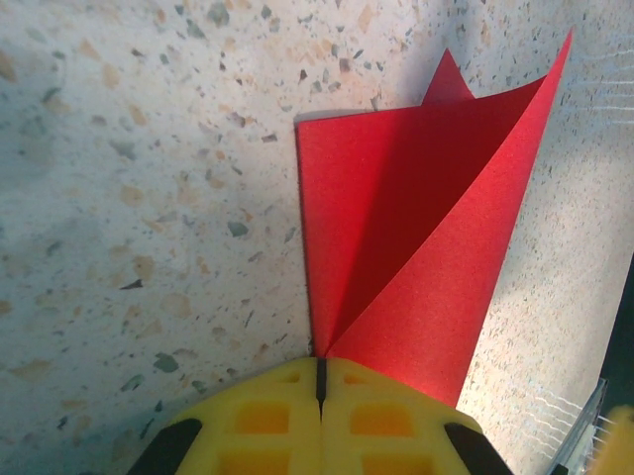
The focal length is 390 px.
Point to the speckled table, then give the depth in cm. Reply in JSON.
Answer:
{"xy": [129, 198], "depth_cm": 5.7}

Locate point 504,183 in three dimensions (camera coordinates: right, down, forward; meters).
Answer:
(0.052, -0.015, 0.107)

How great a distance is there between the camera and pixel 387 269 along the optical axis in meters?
0.096

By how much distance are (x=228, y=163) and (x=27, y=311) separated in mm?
36

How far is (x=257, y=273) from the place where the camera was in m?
0.076

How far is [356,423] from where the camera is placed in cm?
6.7

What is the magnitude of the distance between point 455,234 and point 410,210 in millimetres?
17

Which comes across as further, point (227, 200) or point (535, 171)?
point (535, 171)

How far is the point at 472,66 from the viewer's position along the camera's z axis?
0.114 meters

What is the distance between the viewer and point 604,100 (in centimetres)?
22.5

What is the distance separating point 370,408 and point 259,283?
0.031m

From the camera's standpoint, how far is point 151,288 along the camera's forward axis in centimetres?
6.2

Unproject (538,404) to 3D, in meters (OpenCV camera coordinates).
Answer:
(0.165, 0.125, 0.285)

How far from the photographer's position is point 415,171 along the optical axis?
0.094m

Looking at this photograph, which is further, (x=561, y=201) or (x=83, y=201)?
(x=561, y=201)

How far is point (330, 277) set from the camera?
88mm

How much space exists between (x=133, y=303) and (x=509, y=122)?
98 mm

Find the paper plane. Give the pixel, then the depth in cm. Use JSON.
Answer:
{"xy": [396, 237], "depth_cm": 9.5}

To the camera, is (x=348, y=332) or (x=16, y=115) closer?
(x=16, y=115)
